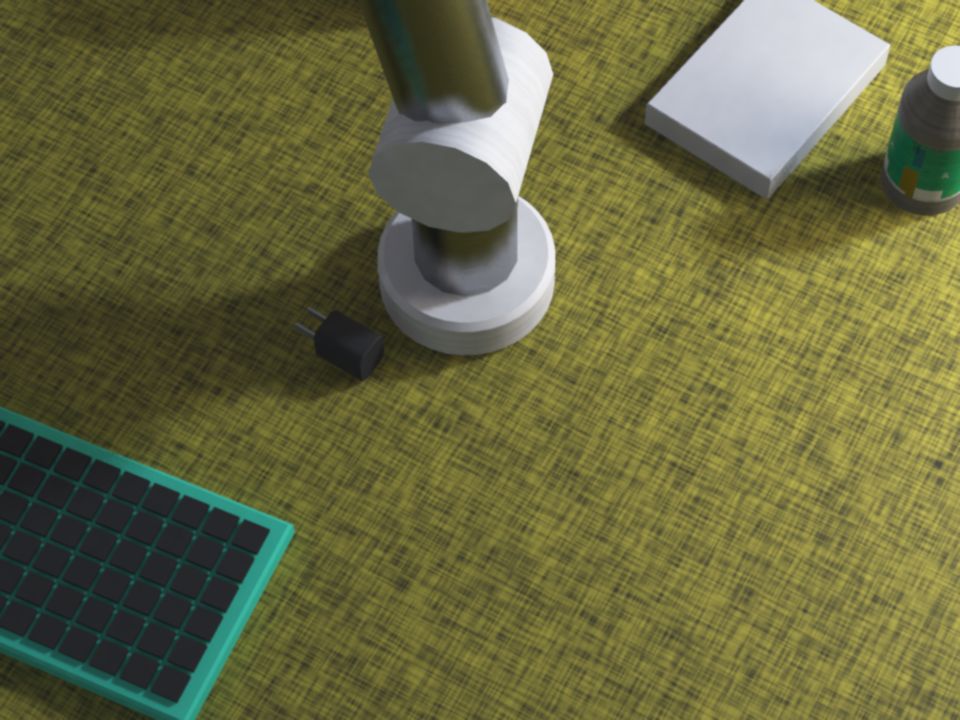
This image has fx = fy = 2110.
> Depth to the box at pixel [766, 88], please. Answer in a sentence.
The box at pixel [766, 88] has a depth from the camera of 132 cm.
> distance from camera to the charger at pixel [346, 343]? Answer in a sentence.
Relative to the camera, the charger at pixel [346, 343] sits at a depth of 122 cm.
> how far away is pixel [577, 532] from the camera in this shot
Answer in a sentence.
From the lens, pixel [577, 532] is about 119 cm away.
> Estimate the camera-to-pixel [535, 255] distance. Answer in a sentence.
Relative to the camera, pixel [535, 255] sits at a depth of 125 cm.
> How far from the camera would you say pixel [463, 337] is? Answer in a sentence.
From the viewpoint of this photo, pixel [463, 337] is 123 cm away.
